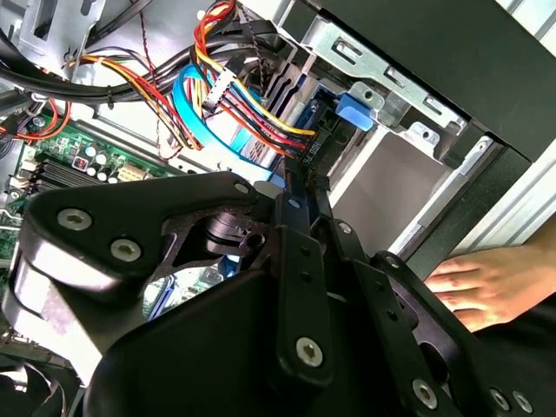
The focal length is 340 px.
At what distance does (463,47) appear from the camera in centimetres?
13.4

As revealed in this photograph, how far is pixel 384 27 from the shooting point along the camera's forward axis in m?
0.127

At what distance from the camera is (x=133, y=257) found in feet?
0.225

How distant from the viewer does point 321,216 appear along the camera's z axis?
0.129m

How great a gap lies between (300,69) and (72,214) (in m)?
0.169

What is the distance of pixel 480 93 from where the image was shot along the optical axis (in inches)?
5.63

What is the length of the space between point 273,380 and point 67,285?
0.143ft

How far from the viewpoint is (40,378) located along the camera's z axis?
32.2 centimetres

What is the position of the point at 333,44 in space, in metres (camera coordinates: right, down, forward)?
(0.022, -0.062, 0.132)

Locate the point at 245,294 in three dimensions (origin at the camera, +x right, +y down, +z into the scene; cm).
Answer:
(-0.7, 2.1, 8.0)

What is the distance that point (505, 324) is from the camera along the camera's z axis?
1.620 feet

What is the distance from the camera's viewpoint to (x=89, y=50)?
0.260 m

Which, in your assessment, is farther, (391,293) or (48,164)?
(48,164)

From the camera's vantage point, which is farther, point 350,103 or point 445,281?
point 445,281

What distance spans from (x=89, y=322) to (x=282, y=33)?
0.390ft

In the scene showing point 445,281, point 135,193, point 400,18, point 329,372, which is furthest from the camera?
point 445,281

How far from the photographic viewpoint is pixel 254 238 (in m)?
0.115

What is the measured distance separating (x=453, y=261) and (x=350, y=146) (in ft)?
1.018

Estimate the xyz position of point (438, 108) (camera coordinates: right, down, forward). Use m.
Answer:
(0.070, -0.043, 0.148)

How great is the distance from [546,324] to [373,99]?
50.6 centimetres

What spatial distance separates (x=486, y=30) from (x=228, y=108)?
107 millimetres

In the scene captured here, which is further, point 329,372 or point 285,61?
point 285,61

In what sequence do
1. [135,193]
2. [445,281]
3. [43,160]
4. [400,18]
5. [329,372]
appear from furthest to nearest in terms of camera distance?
[445,281]
[43,160]
[400,18]
[135,193]
[329,372]
